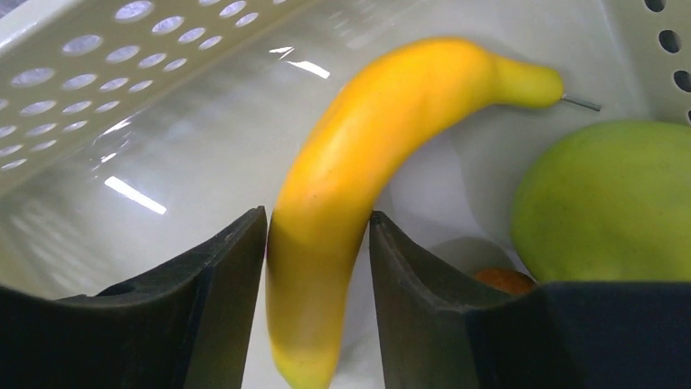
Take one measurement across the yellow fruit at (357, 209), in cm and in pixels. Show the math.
True size ≈ 12.1 cm
Endpoints: (267, 321), (486, 50)
Size in the image = √((486 - 267)² + (321 - 50)²) = 348 px
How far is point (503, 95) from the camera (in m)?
0.134
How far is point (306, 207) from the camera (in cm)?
12.8
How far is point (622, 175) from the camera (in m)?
0.109
